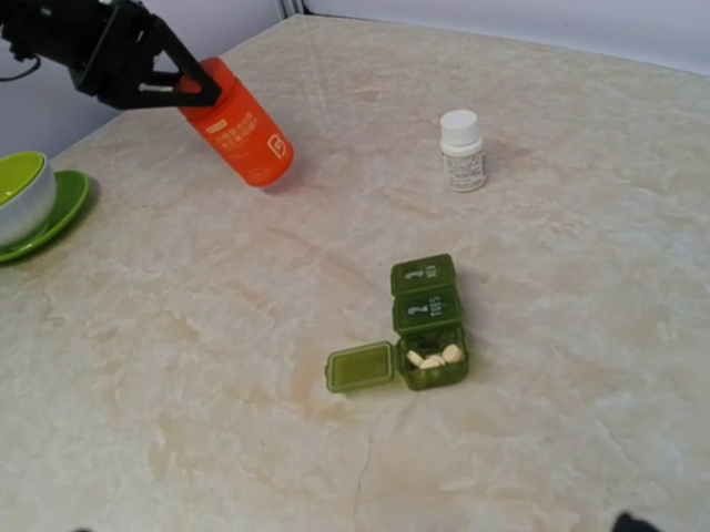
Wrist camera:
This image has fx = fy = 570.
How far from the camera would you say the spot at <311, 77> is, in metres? 0.684
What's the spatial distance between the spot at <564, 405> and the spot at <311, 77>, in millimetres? 525
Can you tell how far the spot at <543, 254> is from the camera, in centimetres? 38.2
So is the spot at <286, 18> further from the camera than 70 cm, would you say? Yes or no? Yes.
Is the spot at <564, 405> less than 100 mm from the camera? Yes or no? No.
